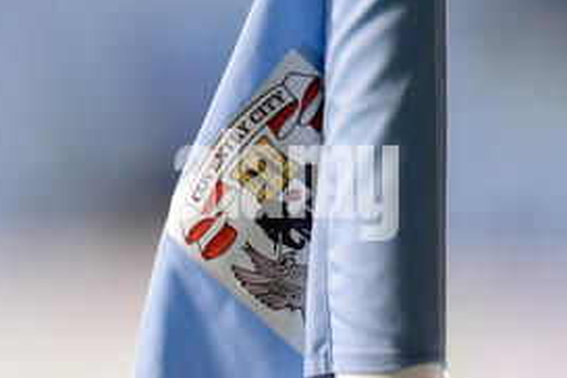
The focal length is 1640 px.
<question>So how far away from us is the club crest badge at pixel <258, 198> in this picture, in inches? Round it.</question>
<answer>27 inches</answer>
